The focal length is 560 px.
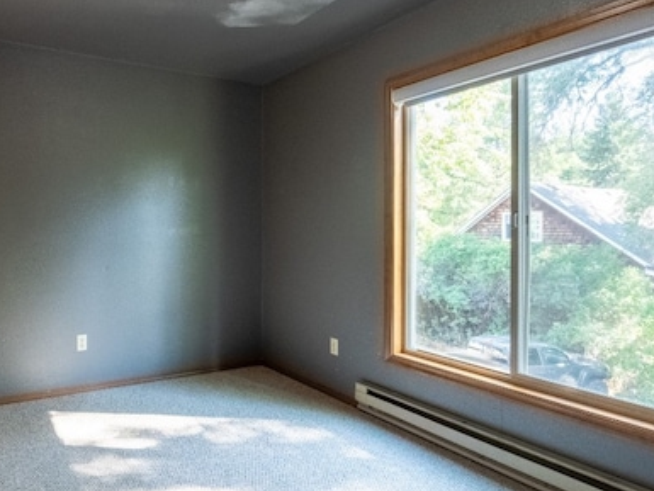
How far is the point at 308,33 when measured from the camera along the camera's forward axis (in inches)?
137

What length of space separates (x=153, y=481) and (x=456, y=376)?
5.07 feet

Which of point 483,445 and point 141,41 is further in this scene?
point 141,41

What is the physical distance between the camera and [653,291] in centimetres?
217

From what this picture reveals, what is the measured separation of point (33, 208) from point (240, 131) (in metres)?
1.66

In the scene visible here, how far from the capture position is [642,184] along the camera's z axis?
2.20m

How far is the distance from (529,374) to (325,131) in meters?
2.15

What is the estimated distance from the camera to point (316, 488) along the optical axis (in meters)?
2.50

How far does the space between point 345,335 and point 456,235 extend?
1.13 meters

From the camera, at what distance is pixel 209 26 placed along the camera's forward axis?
3.34 metres

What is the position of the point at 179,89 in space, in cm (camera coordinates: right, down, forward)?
(-113, -120, 431)

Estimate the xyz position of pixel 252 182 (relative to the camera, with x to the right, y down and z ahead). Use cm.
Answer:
(-62, -52, 469)

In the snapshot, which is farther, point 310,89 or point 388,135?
point 310,89

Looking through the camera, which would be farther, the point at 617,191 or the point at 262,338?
the point at 262,338

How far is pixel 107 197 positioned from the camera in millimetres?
4025

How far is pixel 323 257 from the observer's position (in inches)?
158

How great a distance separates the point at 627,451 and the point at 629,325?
484 millimetres

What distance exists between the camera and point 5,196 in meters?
3.67

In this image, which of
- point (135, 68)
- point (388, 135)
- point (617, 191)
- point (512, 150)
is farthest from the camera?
point (135, 68)

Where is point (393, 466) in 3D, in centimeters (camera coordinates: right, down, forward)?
(32, 107, 273)

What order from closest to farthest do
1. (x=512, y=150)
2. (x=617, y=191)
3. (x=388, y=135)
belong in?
(x=617, y=191) < (x=512, y=150) < (x=388, y=135)

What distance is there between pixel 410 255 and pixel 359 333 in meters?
0.66

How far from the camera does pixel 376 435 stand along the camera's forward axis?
10.3 ft
